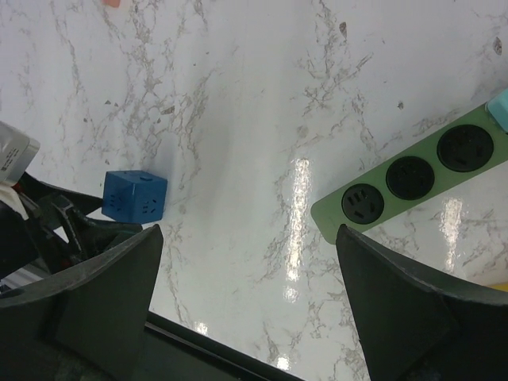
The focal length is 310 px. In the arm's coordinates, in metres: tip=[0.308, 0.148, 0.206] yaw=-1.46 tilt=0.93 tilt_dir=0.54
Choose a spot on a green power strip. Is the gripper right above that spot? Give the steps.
Green power strip: at (327, 212)
Spot straight below the gripper: (334, 205)
Gap right in the image ≈ -0.007 m
Gap up in the image ≈ -0.007 m
Image right, in the arm's axes = (cos(yaw), sin(yaw)) = (cos(-1.46), sin(-1.46)) = (0.111, -0.994)
Image up, in the arm's axes = (-sin(yaw), cos(yaw)) = (0.994, 0.111)
Move = gap right × image right + gap up × image up = -0.007 × (0.111, -0.994) + (-0.007) × (0.994, 0.111) = (-0.008, 0.006) m
New position = tip + move = (0.308, 0.148) + (-0.008, 0.006) = (0.300, 0.154) m
Distance to move = √((-0.008)² + 0.006²) = 0.010 m
Lined up (within 0.02 m)? 0.010 < 0.02, so yes
